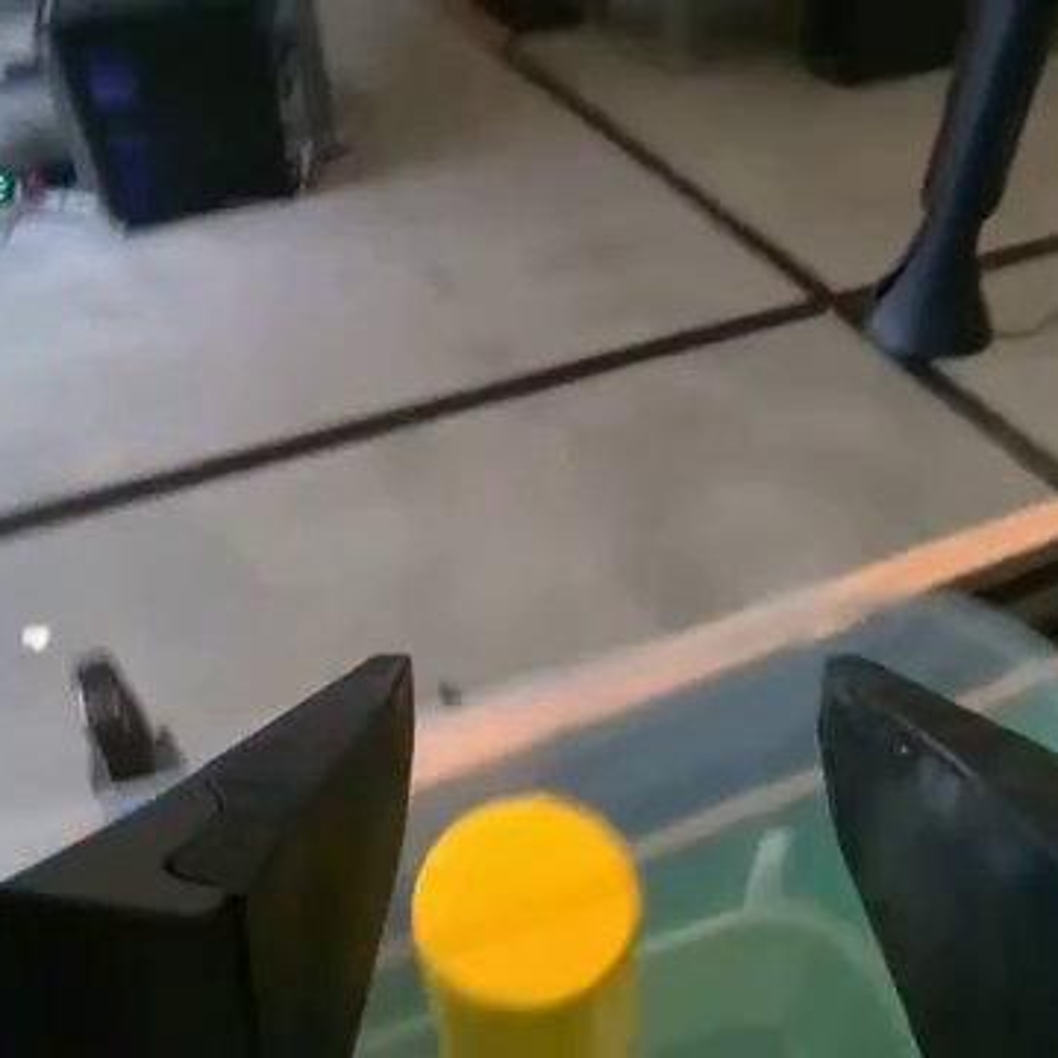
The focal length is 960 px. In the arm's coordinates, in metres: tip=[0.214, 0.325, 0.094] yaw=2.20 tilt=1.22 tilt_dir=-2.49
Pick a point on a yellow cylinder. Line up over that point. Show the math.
Yellow cylinder: at (530, 900)
Going straight down, the gripper lands at: (624, 859)
Error right in the image ≈ -0.013 m
Error up in the image ≈ -0.006 m
Image right, in the arm's axes = (cos(yaw), sin(yaw)) = (cos(2.20), sin(2.20)) = (-0.589, 0.808)
Image up, in the arm's axes = (-sin(yaw), cos(yaw)) = (-0.808, -0.589)
Move = error right × image right + error up × image up = -0.013 × (-0.589, 0.808) + (-0.006) × (-0.808, -0.589) = (0.013, -0.007) m
New position = tip + move = (0.214, 0.325) + (0.013, -0.007) = (0.227, 0.318) m
Distance to move = √(0.013² + (-0.007)²) = 0.015 m
Lined up before moving (within 0.02 m)? 0.015 < 0.02, so yes
